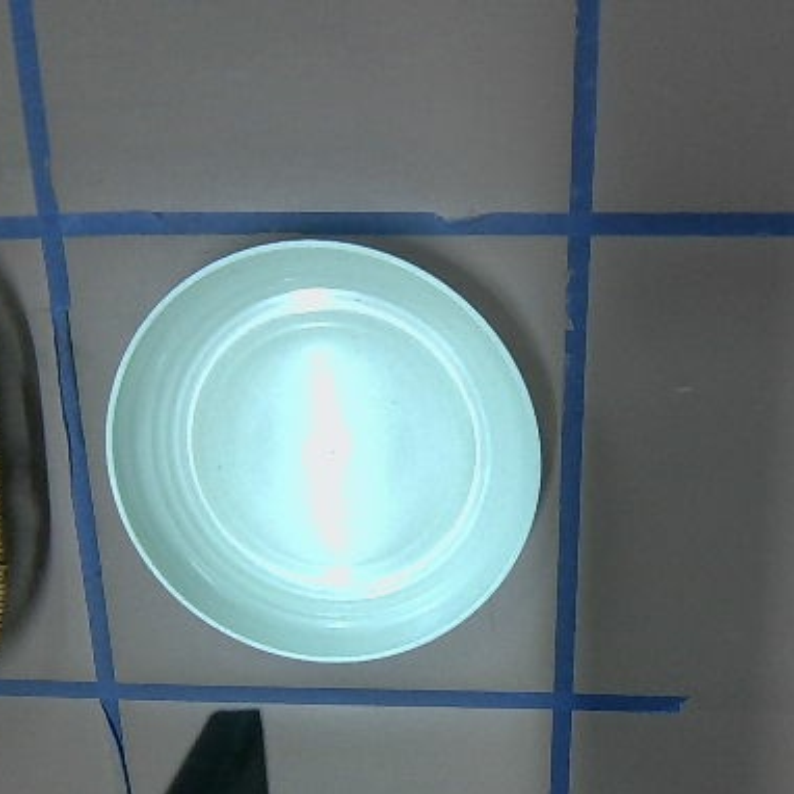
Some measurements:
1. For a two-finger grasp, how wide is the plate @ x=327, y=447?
It's about 0.196 m across.
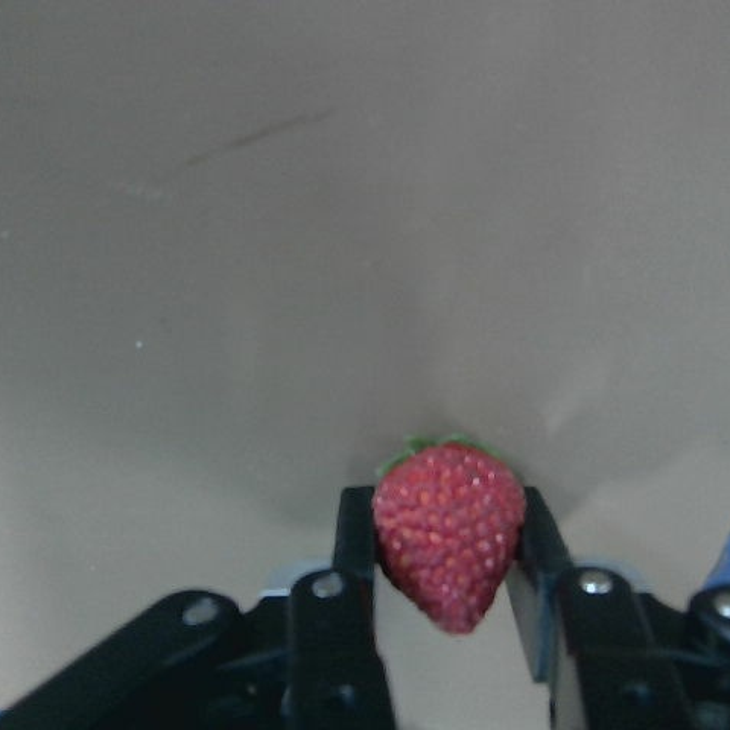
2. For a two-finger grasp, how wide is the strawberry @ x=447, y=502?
It's about 0.028 m across.
